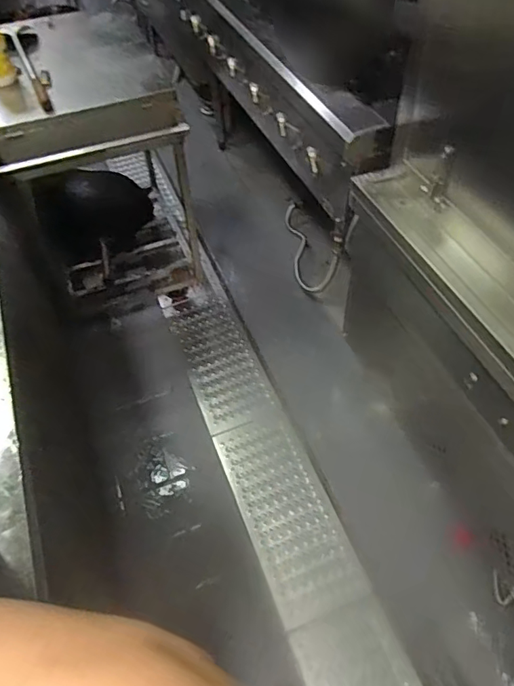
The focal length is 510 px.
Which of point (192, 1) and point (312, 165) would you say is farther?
point (192, 1)

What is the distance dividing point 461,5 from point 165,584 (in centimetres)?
142.6

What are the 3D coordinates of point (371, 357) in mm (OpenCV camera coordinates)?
(344, 45, 1515)

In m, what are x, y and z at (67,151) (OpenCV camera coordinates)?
(-0.486, -0.490, 1.308)

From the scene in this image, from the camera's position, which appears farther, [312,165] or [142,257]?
[142,257]

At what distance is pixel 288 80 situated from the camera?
51.56 inches

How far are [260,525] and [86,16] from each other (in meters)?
1.680

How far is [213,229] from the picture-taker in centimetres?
220.2

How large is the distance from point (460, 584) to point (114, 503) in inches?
39.87

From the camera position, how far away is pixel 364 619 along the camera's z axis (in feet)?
3.966

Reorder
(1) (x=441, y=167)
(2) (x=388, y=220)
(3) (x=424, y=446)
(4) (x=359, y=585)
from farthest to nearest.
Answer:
(3) (x=424, y=446) → (4) (x=359, y=585) → (2) (x=388, y=220) → (1) (x=441, y=167)

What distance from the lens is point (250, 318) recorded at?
2.080 m

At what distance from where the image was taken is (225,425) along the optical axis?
1558 millimetres

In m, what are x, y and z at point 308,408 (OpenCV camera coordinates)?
(0.186, 0.237, 1.833)

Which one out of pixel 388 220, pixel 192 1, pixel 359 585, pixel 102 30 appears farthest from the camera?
pixel 192 1

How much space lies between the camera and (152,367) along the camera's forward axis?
1.668 metres

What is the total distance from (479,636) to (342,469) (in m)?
0.602

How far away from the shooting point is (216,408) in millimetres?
1585

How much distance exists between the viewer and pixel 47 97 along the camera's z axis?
1229mm

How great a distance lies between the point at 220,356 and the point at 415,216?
0.826m

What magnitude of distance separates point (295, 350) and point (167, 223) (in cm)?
69.3

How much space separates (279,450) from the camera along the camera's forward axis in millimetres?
1463

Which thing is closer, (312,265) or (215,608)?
(215,608)
